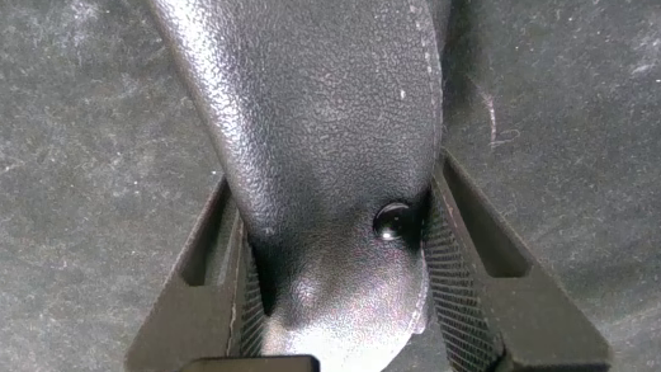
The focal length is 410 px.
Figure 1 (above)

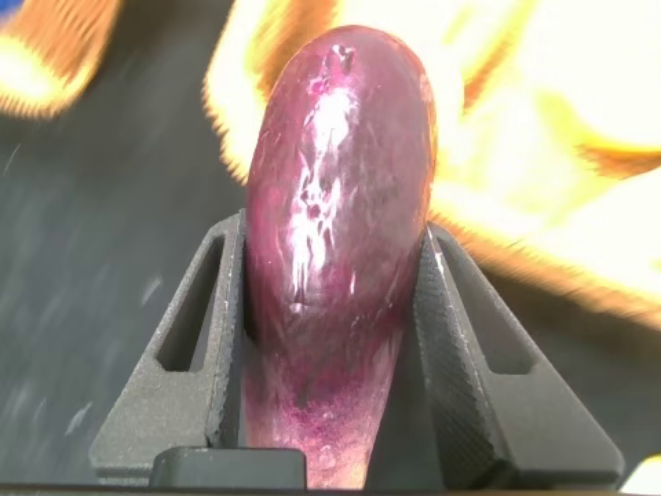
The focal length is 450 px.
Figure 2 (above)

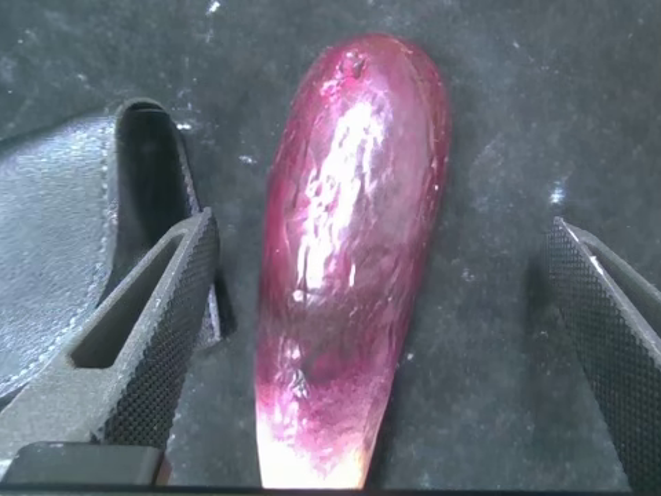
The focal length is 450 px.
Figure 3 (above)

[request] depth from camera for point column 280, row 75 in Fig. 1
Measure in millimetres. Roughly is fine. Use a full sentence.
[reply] The z-distance from the camera to point column 280, row 75 in Fig. 1 is 75 millimeters.
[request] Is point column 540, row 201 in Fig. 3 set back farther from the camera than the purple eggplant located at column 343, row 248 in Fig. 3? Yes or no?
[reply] yes
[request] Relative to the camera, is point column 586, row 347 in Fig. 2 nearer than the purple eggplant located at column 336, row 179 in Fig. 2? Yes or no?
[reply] no
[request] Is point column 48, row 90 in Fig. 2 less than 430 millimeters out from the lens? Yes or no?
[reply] yes
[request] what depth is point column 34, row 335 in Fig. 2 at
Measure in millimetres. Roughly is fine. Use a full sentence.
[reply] Seen from the camera, point column 34, row 335 in Fig. 2 lies at a depth of 212 millimeters.
